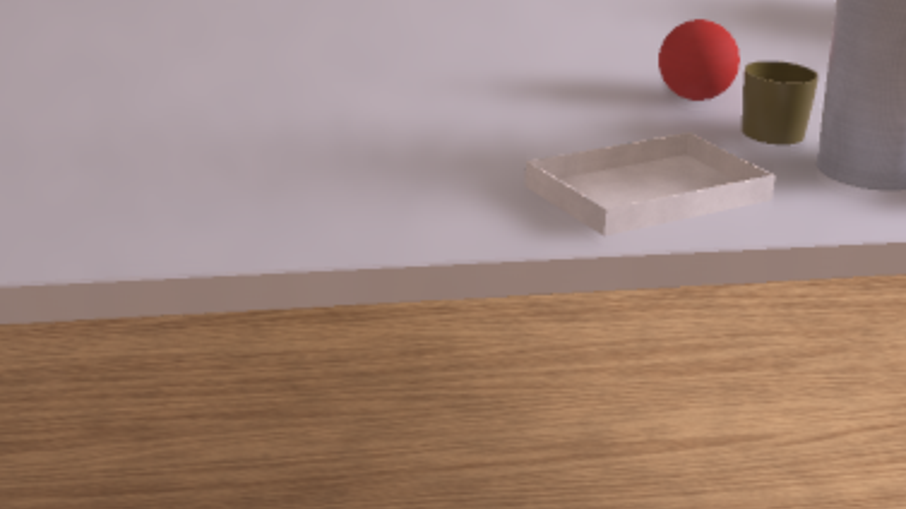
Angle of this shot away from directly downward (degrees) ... 65
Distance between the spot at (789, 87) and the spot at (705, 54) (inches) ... 4
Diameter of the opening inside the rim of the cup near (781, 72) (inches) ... 2
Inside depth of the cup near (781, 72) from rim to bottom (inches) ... 2
